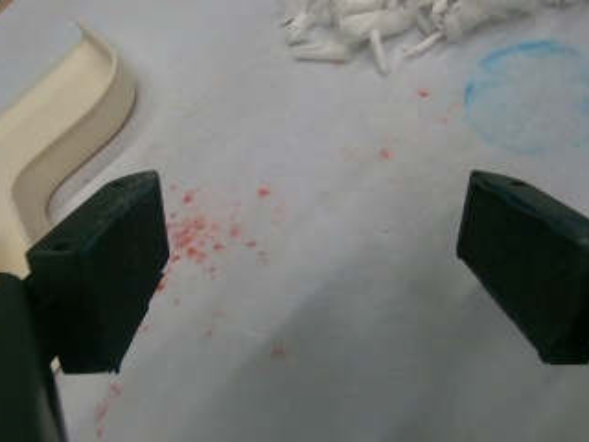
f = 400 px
Tell me the distance from the viewpoint to the point at [345, 72]. -> approximately 16.5 cm
hey which is further back, the point at [282, 161] or the point at [492, 352] -> the point at [282, 161]
What's the z-distance of the point at [247, 194] from the camera? -> approximately 15.0 cm
Quick one: depth of the point at [179, 350]? -> approximately 12.9 cm
